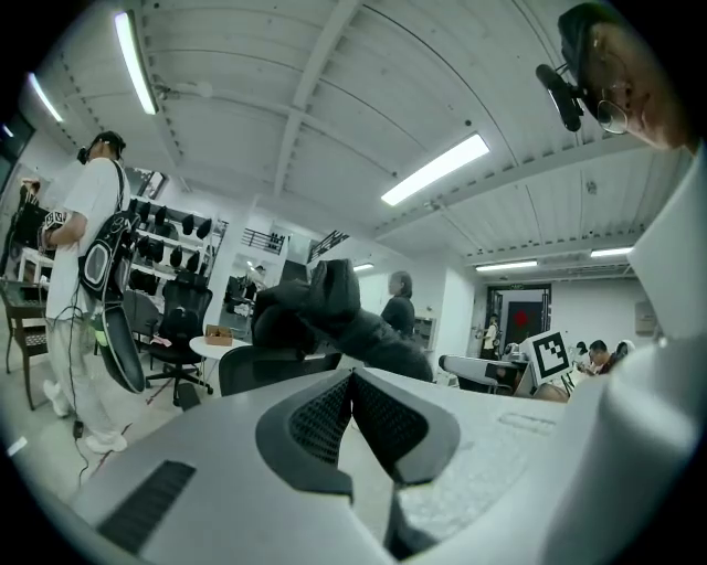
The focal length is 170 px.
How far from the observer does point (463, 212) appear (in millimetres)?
2237

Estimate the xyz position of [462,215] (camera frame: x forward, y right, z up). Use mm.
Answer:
(2315, 1772, 1079)

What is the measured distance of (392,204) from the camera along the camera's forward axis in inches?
74.80

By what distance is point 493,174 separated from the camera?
1.406 meters

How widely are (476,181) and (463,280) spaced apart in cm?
258.4

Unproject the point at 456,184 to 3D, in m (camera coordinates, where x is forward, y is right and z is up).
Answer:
(1.774, 1.344, 1.264)

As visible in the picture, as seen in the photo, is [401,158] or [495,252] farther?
[495,252]

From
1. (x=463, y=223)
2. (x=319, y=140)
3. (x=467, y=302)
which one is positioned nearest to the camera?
(x=319, y=140)

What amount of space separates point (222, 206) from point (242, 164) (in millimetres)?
4323

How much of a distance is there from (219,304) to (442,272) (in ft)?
13.626

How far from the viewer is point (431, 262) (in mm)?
3595

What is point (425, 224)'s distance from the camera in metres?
2.837

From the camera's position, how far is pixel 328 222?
3.042 meters

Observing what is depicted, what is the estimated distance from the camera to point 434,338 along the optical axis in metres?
3.017

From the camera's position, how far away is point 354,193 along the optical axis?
8.165 ft

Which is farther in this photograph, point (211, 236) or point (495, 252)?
point (495, 252)

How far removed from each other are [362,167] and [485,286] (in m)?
4.995
